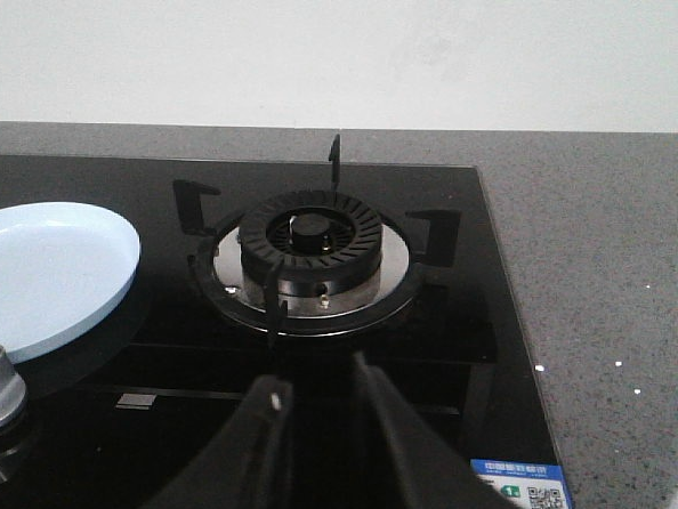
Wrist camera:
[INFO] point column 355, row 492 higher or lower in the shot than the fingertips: Lower
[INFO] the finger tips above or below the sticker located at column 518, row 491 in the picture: Above
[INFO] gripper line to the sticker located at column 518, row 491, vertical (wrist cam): Down by 0.137 m
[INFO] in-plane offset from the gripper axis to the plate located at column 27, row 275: Left by 0.220 m; down by 0.092 m
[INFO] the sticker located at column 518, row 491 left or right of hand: Right
